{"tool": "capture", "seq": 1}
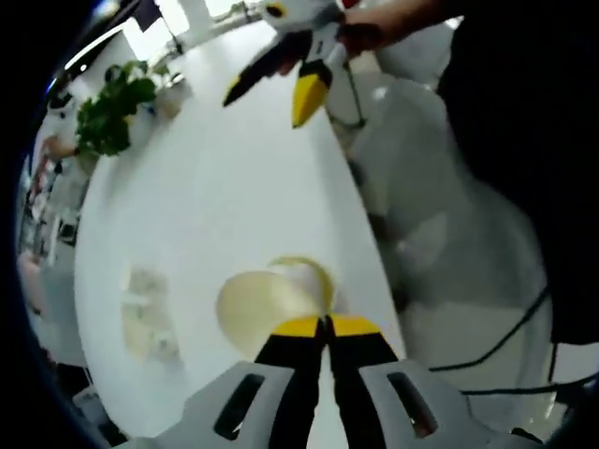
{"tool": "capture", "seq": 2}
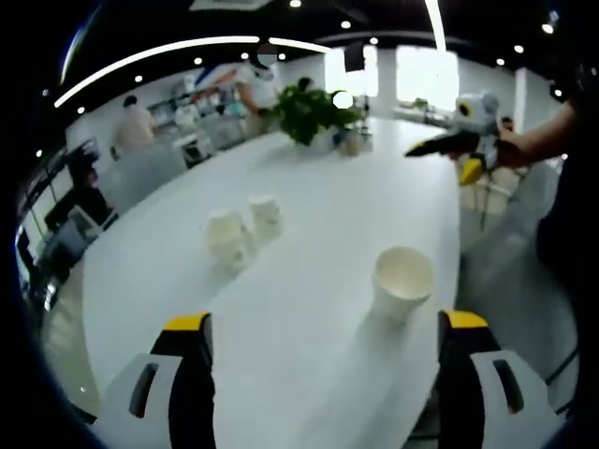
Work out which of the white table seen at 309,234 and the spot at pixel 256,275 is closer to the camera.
the spot at pixel 256,275
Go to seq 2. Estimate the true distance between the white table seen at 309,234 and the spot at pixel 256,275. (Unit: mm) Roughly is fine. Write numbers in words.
one hundred thirty-nine millimetres
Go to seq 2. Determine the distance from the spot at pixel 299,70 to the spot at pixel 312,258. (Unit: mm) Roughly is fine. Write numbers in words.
six thousand four hundred ninety-one millimetres
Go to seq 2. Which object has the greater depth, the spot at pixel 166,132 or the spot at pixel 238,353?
the spot at pixel 166,132
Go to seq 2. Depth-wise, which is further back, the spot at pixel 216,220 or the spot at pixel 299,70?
the spot at pixel 299,70
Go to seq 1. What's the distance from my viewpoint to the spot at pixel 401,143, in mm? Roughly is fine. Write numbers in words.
two hundred sixteen millimetres
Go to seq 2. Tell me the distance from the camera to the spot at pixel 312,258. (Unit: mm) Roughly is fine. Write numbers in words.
three hundred fifty-six millimetres
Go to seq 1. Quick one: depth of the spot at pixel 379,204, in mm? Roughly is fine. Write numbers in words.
two hundred eighty-five millimetres
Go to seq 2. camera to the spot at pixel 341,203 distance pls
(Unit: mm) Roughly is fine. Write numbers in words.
four hundred ninety-two millimetres
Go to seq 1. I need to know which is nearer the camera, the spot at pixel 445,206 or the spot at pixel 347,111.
the spot at pixel 445,206
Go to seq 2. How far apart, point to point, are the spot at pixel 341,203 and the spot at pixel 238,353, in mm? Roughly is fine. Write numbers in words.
three hundred ninety-nine millimetres
